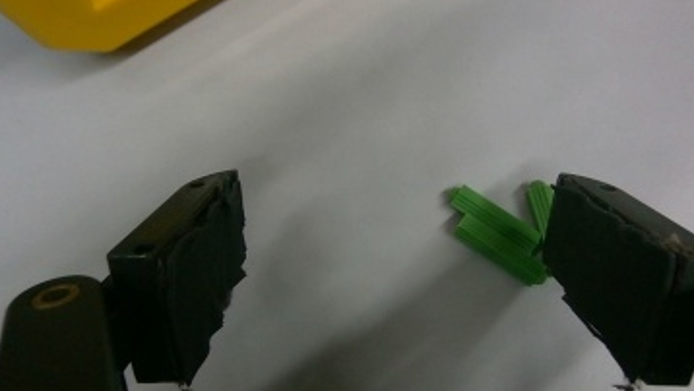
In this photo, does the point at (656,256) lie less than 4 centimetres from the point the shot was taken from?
No.
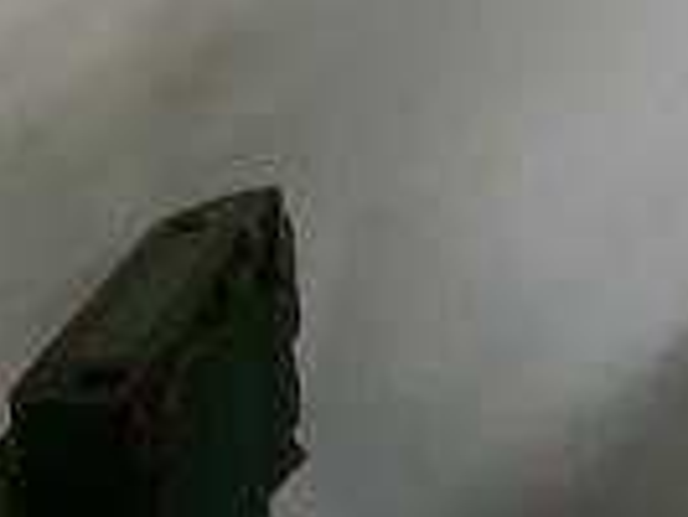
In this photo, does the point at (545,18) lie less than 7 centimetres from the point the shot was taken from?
No.
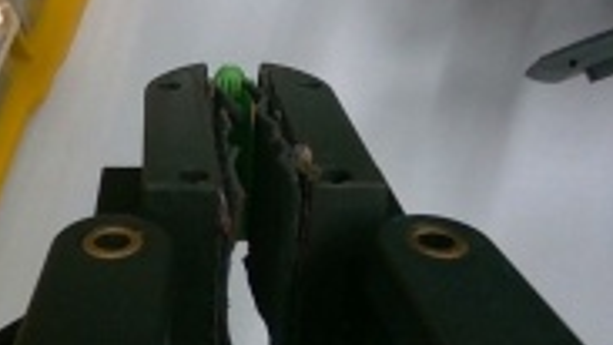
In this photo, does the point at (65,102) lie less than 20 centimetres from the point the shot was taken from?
No.
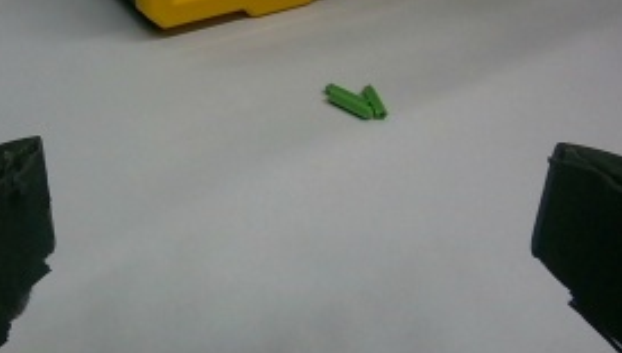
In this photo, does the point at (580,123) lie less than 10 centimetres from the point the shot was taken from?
No.
